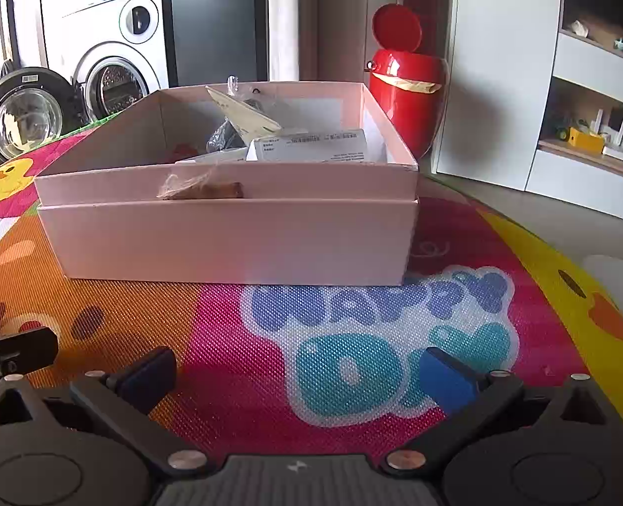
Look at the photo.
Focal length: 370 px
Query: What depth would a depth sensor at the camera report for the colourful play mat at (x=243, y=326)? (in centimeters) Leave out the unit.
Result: 17.2
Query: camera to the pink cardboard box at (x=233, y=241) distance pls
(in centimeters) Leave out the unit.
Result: 17.6
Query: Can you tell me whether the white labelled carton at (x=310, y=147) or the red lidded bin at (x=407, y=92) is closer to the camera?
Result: white labelled carton
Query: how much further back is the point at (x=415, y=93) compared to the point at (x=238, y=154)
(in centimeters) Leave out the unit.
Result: 76.8
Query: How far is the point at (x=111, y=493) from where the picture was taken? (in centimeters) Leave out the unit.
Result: 4.2
